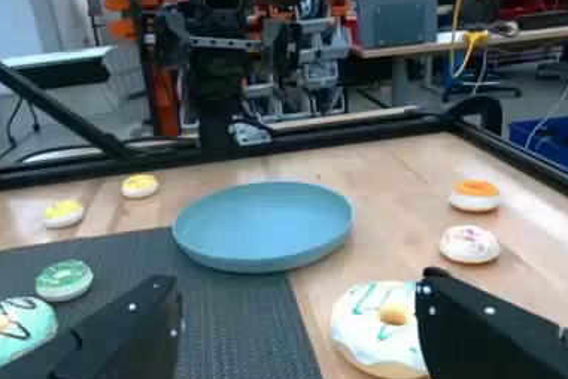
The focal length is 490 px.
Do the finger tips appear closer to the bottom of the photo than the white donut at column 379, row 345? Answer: no
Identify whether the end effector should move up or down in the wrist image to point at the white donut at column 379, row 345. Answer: down
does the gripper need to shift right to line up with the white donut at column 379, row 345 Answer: yes
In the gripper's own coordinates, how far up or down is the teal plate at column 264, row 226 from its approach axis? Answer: 14.4 centimeters down
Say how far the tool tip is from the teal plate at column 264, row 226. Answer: ~40.2 centimeters
